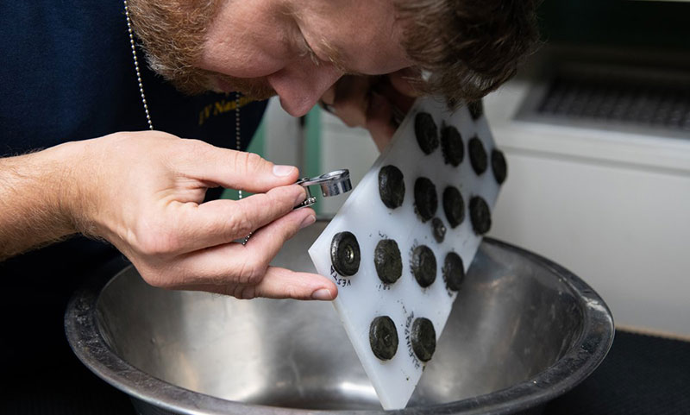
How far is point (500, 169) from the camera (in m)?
0.824
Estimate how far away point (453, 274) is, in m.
0.704
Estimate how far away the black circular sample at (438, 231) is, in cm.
69.6
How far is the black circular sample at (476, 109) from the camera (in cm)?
80.5
